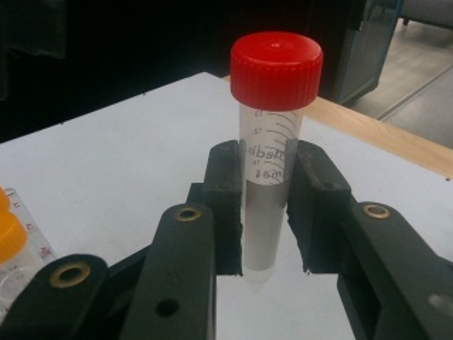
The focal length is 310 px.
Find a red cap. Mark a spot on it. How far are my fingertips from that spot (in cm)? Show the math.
Where the fingertips would meet: pixel (266, 188), depth ≈ 11.2 cm
Red cap: pixel (276, 57), depth ≈ 6.0 cm
Ahead = object depth - fingertip depth = 6.0 - 11.2 = -5.2 cm
Right of the fingertips ≈ -0.2 cm
Down from the fingertips ≈ -2.9 cm
Distance = √(ahead² + right² + down²) = √((-5.2)² + (-0.2)² + (-2.9)²) = 6.0 cm
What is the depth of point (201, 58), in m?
1.11
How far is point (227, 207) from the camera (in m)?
0.07
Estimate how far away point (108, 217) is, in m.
0.28
